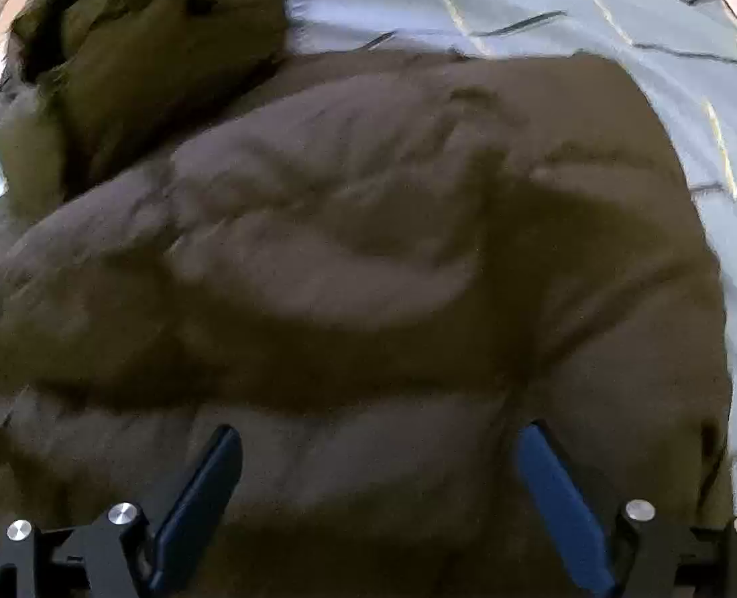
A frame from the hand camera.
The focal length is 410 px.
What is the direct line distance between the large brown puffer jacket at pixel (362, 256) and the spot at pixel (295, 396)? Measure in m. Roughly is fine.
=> Around 0.06 metres
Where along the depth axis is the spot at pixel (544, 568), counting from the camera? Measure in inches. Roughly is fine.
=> Around 5 inches
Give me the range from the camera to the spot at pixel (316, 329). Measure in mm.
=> Around 142 millimetres
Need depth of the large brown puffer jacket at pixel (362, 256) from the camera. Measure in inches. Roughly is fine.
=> Around 6 inches
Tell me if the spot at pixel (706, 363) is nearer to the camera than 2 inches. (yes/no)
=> No
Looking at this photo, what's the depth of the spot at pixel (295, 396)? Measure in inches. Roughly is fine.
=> Around 6 inches
